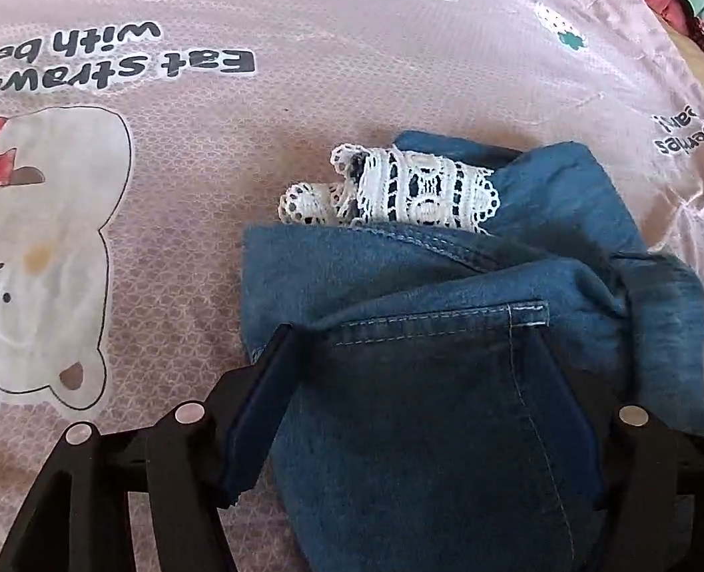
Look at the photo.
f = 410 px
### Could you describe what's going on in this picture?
A black two-fingered gripper is reaching down to a folded piece of blue denim clothing with some white lace at its top. The clothing lies on a pale pink patterned sheet printed with a cartoon animal and some lettering, which appears upside down.

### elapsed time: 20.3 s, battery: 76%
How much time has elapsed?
20.3 s

### The surface at (110,305) and the pink sheet seen at (144,209): distance in cm? Use a full sentence.
The distance of the surface at (110,305) from the pink sheet seen at (144,209) is about 4.3 centimeters.

### Is the pink sheet seen at (144,209) nearer to the camera than the surface at (584,413), or the other way round? Use a full sentence.
Comparing the surface at (584,413) with the pink sheet seen at (144,209), the nearer to the camera is the surface at (584,413).

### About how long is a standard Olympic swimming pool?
An Olympic swimming pool is 50 metres long.

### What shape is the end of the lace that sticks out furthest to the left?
It is rounded, with a scalloped edge.

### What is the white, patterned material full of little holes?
Lace trim

